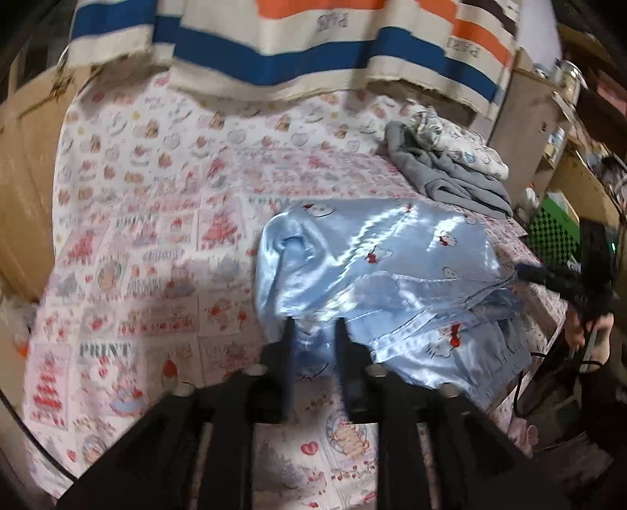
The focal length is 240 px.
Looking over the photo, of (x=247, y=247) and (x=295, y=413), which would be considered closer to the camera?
(x=295, y=413)

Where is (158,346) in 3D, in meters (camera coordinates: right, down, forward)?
(-0.109, 0.060, 0.138)

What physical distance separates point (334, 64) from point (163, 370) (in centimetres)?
51.2

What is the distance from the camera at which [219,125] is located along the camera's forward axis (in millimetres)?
367

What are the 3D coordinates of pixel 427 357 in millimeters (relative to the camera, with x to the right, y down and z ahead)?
(75, 62, 136)

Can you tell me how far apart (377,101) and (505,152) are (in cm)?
51.6

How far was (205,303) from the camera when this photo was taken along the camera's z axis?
0.569 ft

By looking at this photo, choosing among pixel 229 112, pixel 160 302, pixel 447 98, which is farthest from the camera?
pixel 447 98

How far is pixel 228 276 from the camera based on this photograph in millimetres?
196

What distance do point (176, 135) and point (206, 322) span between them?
0.372 meters

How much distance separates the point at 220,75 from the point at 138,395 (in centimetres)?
40.9

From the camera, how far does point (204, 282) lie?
187 mm

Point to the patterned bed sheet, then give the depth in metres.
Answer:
(129, 235), 0.204 metres

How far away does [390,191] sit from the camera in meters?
0.369

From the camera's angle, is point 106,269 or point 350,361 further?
point 106,269

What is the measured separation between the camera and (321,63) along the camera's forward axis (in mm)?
330

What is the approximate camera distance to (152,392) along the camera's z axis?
4.51 inches

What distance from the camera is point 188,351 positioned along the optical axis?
14.2 cm
